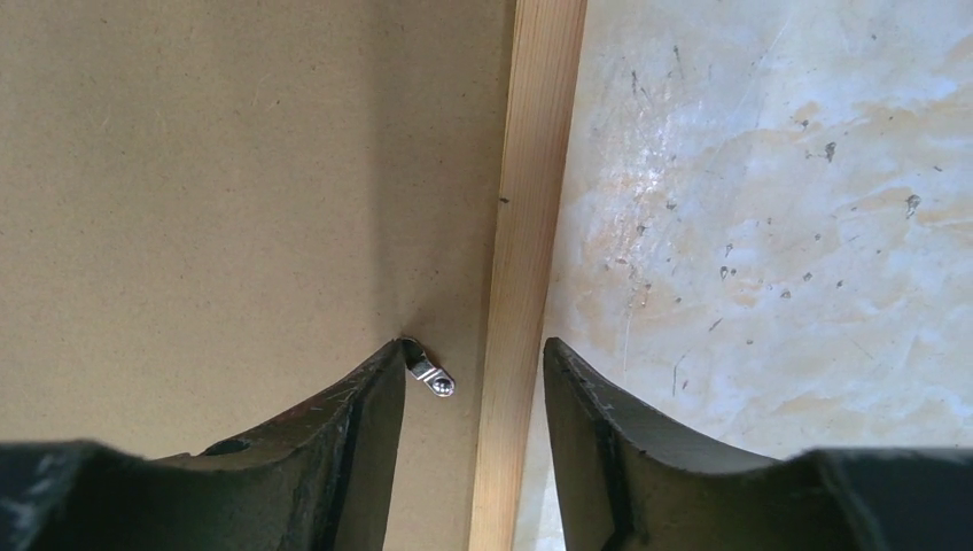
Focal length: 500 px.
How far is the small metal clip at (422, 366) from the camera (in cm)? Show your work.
True size ~ 2.3 cm
Endpoints: (401, 344), (450, 395)
Apparent size = sqrt((450 - 401)**2 + (395 - 344)**2) = 71 px
Depth = focal length * true size / apparent size = 500 * 2.3 / 71 = 16.2 cm
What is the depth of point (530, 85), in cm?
12.7
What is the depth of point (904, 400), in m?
0.162
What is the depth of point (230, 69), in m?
0.126
